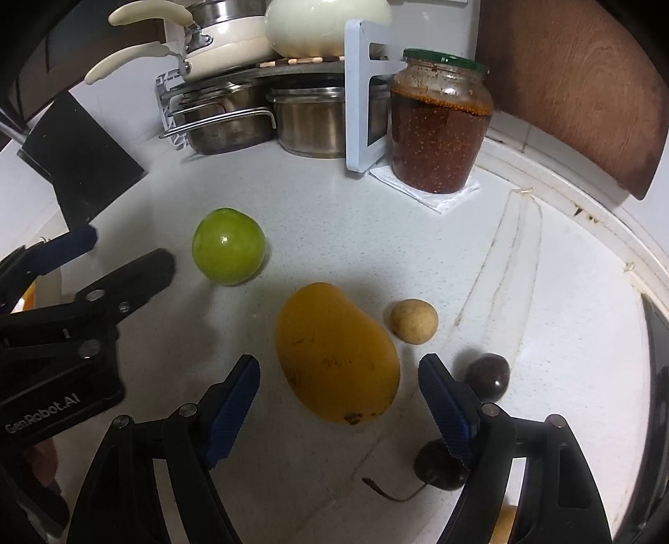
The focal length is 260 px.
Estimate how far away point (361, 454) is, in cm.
10.9
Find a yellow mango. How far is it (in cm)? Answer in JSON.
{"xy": [336, 351], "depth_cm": 10.0}
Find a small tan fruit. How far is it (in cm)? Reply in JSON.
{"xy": [413, 321], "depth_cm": 13.1}
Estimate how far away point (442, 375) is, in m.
0.090
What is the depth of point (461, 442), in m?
0.064
